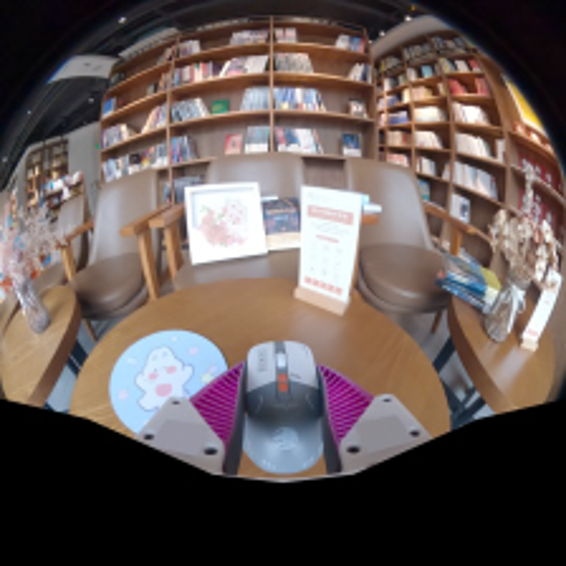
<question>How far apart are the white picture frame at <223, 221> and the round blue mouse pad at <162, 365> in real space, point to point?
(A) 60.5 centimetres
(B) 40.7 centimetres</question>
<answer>A</answer>
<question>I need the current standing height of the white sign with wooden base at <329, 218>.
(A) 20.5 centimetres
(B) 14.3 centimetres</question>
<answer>A</answer>
